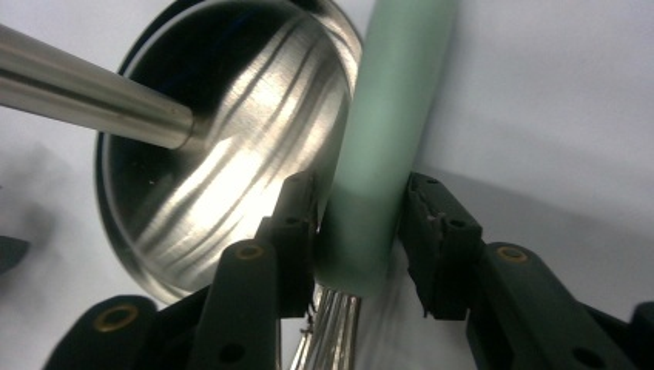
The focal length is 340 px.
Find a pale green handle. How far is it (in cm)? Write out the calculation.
Location: (409, 26)
Endpoints: (346, 132), (415, 150)
Size in the image = √((415 - 346)² + (150 - 132)²) = 71 px
Real size ≈ 1.8 cm
Depth = focal length × real size / size in the image = 340 × 1.8 / 71 = 8.6 cm
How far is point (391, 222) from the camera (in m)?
0.088
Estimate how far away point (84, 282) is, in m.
0.170
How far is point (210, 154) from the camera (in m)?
0.136
